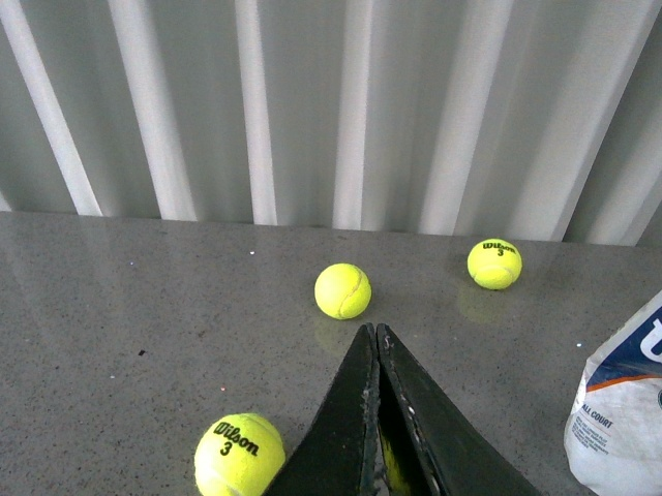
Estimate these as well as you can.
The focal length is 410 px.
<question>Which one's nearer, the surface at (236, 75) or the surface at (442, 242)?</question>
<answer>The surface at (236, 75)</answer>
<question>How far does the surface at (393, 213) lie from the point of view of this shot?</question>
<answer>68.2 cm</answer>
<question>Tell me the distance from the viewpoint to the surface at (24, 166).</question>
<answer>67.0 cm</answer>
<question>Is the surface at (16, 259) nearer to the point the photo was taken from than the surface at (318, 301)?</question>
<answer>No</answer>
